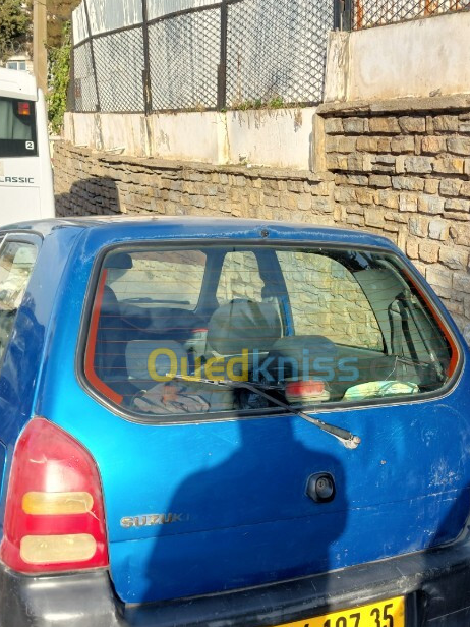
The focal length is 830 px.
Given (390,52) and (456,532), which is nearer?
(456,532)

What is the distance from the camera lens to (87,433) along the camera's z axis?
2132 millimetres

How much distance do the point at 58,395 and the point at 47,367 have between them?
10 cm

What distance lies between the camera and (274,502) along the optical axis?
227 cm

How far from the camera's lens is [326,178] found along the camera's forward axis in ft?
27.8

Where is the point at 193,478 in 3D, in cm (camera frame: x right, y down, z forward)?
(-11, 43, 217)

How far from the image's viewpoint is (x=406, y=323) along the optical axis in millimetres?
2884

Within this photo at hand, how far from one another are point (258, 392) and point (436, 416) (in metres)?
0.60

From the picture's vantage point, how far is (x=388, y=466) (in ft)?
7.97

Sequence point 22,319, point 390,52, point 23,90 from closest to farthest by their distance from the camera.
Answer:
point 22,319, point 390,52, point 23,90

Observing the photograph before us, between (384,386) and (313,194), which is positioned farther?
(313,194)

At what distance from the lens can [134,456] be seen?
2.13 metres

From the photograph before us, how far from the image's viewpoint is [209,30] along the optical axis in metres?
11.5

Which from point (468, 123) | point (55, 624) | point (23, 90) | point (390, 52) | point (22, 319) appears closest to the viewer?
point (55, 624)

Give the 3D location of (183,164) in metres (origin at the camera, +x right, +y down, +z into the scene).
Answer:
(-0.71, -2.09, 12.00)

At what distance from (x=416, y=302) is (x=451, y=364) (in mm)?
261

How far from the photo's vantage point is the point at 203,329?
252 cm

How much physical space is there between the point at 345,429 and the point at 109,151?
1410 centimetres

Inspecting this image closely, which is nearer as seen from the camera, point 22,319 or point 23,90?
point 22,319

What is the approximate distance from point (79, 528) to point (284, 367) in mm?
770

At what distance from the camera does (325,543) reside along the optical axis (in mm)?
2349

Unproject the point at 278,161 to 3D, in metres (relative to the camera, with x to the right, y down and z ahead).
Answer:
(0.50, -1.73, 9.59)

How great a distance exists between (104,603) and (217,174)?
30.3 feet
